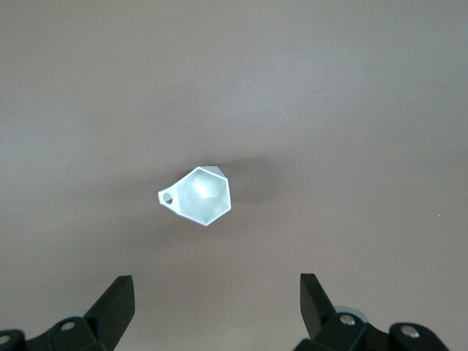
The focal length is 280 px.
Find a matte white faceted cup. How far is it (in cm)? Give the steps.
Pixel: (184, 197)
Endpoints: (176, 213), (227, 180)
Span in the image = √((227 − 176)² + (213 − 180)²) = 61 px
Physical span ≈ 9.6 cm
Depth = focal length × physical span ÷ span in the image = 280 × 9.6 ÷ 61 = 44.1 cm
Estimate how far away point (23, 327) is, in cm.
55.1
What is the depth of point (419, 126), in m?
0.477
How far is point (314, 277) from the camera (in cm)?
13.9
